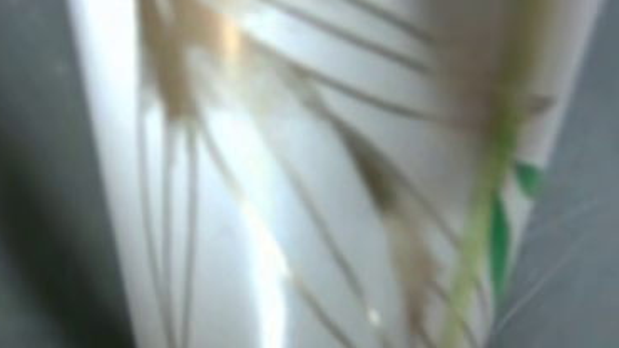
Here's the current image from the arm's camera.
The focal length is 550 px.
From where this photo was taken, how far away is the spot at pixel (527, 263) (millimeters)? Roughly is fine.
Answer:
106
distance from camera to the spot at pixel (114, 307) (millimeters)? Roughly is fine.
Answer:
107
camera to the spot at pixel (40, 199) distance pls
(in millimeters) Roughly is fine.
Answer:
102
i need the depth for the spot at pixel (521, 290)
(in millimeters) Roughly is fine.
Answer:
106
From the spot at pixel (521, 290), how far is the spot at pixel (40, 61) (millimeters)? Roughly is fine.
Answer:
100
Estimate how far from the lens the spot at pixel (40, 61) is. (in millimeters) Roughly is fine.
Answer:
98
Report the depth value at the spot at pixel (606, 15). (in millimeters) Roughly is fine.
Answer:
97
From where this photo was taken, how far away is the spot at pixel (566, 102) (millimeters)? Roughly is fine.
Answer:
101
